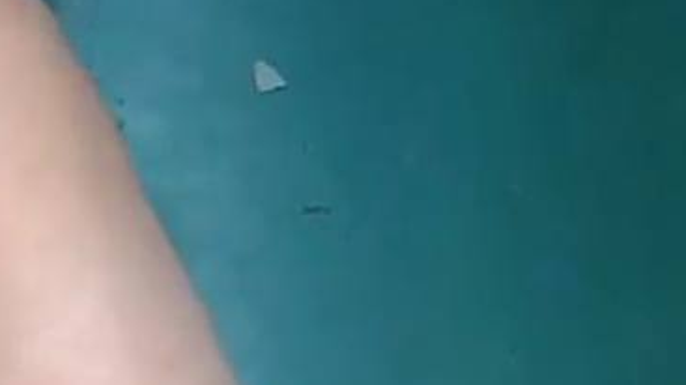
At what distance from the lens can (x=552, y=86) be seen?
0.364 metres

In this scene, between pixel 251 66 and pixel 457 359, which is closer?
pixel 457 359

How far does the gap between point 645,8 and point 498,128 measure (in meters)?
0.071

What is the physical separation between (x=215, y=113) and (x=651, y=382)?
0.135 m

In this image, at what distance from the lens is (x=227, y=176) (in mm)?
334

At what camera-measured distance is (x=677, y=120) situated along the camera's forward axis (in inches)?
14.34

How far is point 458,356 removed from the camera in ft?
1.037

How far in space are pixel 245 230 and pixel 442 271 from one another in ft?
0.173

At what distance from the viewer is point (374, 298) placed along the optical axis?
32.2 cm

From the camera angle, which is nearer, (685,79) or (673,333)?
(673,333)

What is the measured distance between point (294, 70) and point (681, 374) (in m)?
0.132

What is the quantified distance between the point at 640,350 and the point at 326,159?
0.096m

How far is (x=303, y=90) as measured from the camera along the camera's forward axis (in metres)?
0.352

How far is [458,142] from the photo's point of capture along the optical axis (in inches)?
13.79

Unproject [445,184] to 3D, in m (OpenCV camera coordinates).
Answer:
(0.028, -0.002, 0.343)

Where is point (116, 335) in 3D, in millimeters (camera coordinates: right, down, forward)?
(-41, 26, 224)

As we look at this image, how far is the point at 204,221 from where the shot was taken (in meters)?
0.327

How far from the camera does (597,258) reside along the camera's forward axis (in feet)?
1.107

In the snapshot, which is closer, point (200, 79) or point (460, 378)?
point (460, 378)

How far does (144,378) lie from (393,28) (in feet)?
0.573

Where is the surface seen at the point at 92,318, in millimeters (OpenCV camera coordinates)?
(-46, 23, 225)
